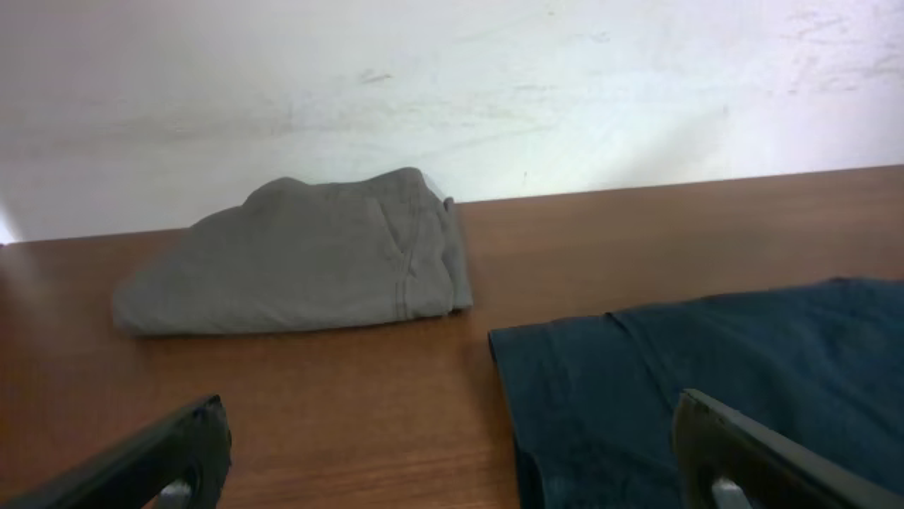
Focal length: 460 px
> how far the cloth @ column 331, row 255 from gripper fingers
0.39 metres
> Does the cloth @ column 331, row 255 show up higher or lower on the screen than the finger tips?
higher
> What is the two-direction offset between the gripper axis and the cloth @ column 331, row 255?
left by 0.12 metres, then down by 0.13 metres
